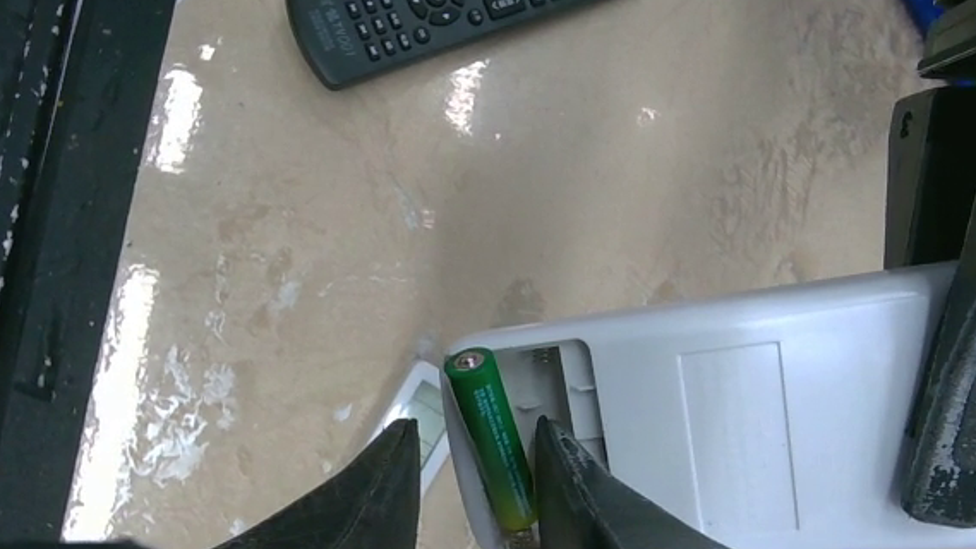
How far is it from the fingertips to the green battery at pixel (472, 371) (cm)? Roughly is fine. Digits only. 2
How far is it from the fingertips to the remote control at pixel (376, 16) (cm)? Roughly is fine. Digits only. 22
